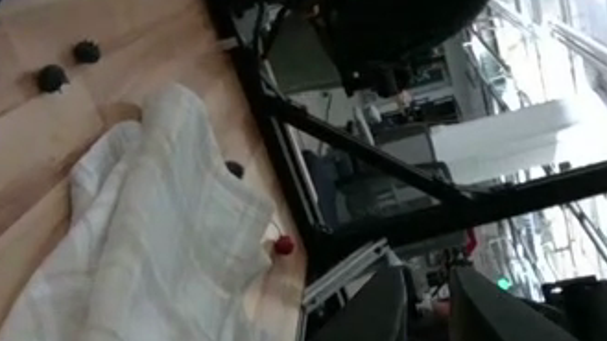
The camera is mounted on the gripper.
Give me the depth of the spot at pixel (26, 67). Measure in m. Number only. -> 0.35
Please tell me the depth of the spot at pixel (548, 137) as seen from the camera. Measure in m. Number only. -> 4.17
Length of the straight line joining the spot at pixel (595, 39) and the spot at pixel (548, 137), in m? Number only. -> 0.77
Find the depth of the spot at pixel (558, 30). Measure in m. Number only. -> 4.36
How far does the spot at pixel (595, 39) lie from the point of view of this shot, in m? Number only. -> 4.10
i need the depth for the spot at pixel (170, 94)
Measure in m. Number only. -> 0.45
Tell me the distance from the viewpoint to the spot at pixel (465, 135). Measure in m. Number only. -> 4.32
